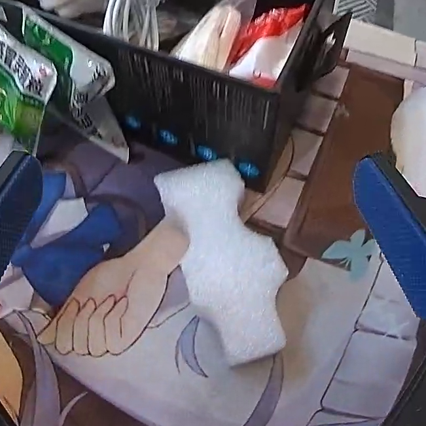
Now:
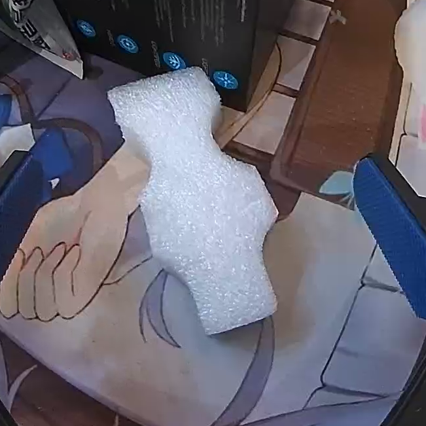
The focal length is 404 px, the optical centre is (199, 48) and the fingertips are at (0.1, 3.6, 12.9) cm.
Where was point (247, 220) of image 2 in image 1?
[263, 277]
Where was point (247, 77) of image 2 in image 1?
[266, 166]
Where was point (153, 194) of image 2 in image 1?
[192, 257]
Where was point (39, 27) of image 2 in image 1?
[94, 119]
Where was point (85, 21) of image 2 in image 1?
[132, 116]
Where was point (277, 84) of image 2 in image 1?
[290, 169]
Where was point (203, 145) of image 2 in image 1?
[230, 220]
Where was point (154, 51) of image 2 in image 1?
[191, 144]
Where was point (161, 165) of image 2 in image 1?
[197, 235]
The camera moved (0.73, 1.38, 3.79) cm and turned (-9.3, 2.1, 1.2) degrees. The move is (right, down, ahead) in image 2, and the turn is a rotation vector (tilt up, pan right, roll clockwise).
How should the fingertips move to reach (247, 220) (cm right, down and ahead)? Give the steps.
Same point in image 1: (263, 277)
Lens distortion: too large to triangulate
Estimated depth ≈ 11.1 cm
Right of the camera ≈ 1.4 cm
Down from the camera ≈ 5.1 cm
From the fingertips = (right, down, depth) − fingertips = (1.4, 5.1, 11.1) − (0.1, 3.6, 12.9) = (1.3, 1.5, -1.8) cm
Between the fingers? yes
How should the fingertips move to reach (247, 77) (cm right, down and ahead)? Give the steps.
Same point in image 1: (266, 166)
Lens distortion: too large to triangulate
Estimated depth ≈ 14.4 cm
Right of the camera = (x − centre x) × depth / focal length = (247 − 199) × 14.4 / 404 = 1.7 cm
Down from the camera = (y − centre y) × depth / focal length = (77 − 48) × 14.4 / 404 = 1.0 cm
From the fingertips = (right, down, depth) − fingertips = (1.7, 1.0, 14.4) − (0.1, 3.6, 12.9) = (1.6, -2.6, 1.5) cm
Between the fingers? no
